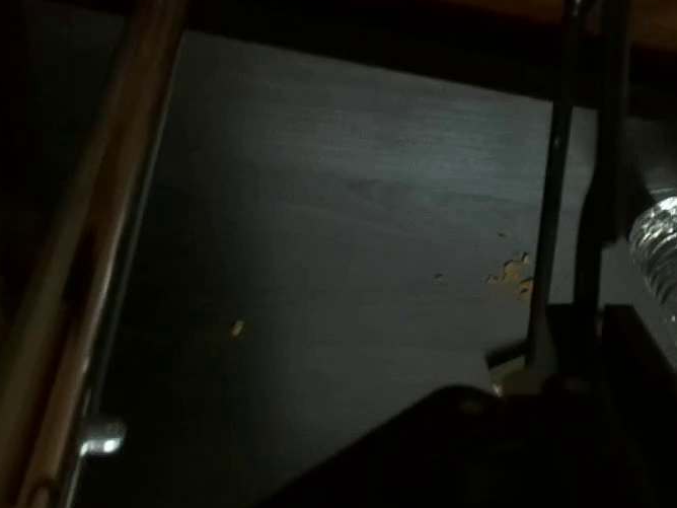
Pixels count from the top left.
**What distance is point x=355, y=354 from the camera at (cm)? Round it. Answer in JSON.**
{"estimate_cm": 58}

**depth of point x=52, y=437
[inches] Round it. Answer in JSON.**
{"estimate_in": 7}

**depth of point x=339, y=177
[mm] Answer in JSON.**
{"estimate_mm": 466}

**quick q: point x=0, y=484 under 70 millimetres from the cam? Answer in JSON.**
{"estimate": false}

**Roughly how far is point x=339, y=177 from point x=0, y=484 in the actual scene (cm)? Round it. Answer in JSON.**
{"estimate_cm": 32}

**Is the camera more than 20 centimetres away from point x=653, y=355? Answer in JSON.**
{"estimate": false}

